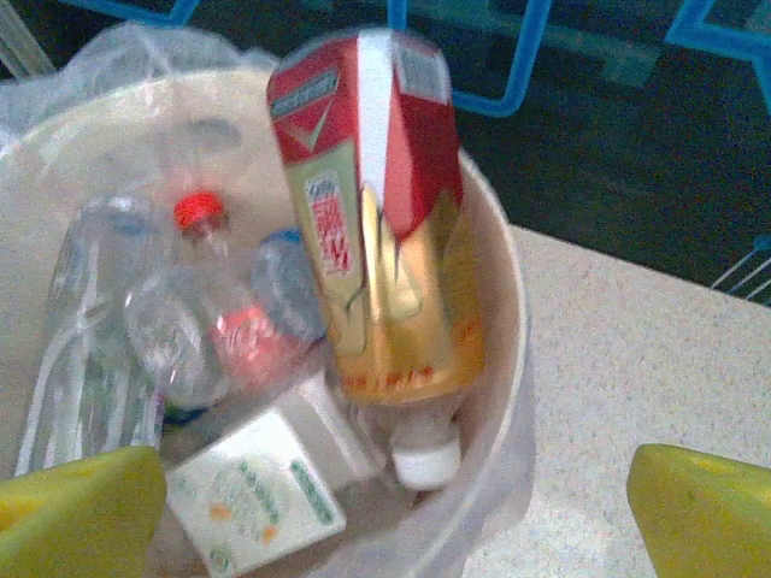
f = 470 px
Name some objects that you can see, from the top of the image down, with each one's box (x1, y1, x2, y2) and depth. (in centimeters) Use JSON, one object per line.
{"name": "red and gold bottle", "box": [267, 29, 484, 486], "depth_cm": 16.5}
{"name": "white trash bin", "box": [0, 67, 535, 578], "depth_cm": 23.6}
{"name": "clear plastic bottle", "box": [125, 191, 324, 409], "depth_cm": 19.3}
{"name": "clear plastic bottle", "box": [16, 196, 176, 474], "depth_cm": 21.0}

